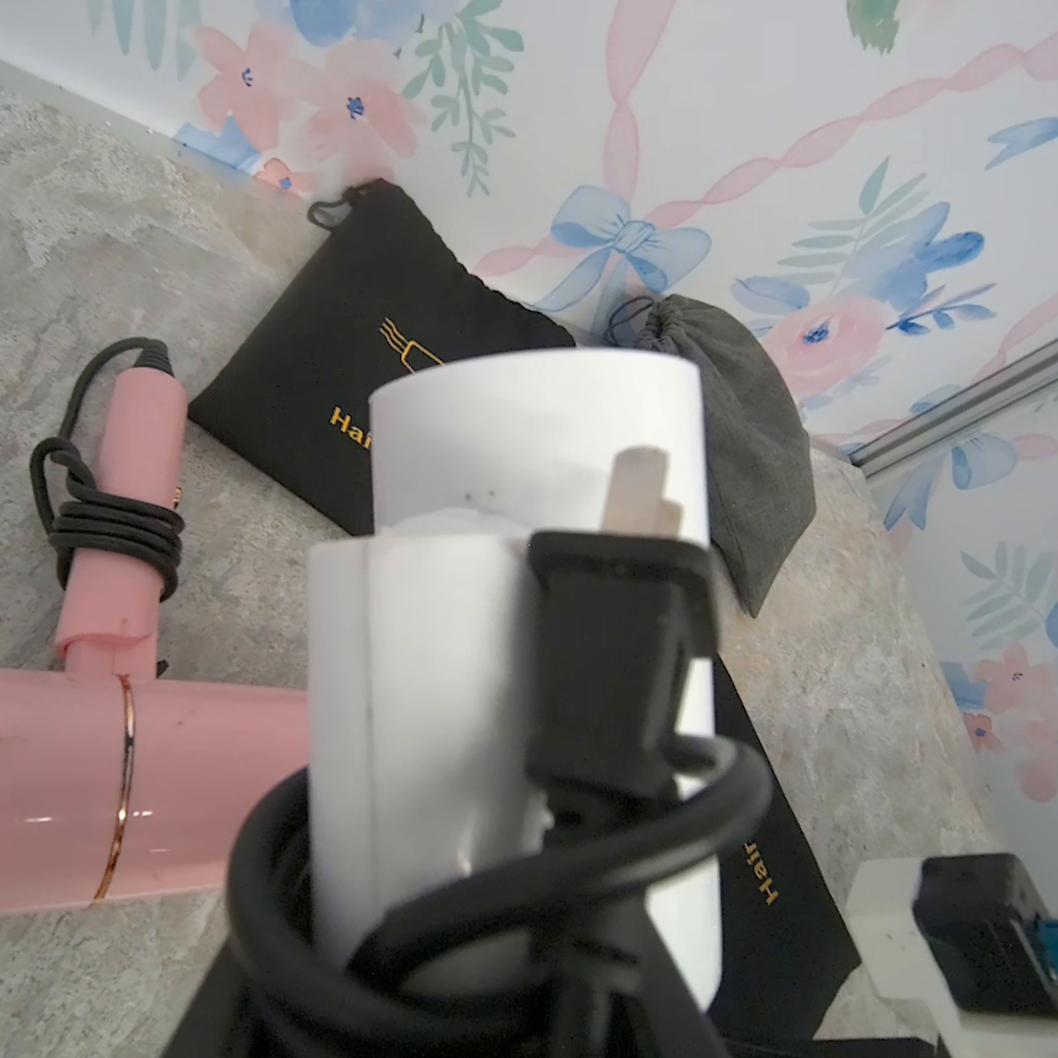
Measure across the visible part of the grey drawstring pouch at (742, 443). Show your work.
Physical size ≈ 20.5 cm
Edges: (688, 298), (786, 557)
Size in the image = √((786 - 688)² + (557 - 298)²) = 277 px
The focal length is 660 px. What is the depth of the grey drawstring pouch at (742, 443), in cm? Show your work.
Distance from the camera = focal length · physical size / size in the image = 660 · 20.5 / 277 = 48.8 cm
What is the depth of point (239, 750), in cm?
21.9
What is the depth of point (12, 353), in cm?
29.7
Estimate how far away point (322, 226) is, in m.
0.445
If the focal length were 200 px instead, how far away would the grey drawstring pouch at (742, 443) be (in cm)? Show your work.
Distance from the camera = focal length · physical size / size in the image = 200 · 20.5 / 277 = 14.8 cm
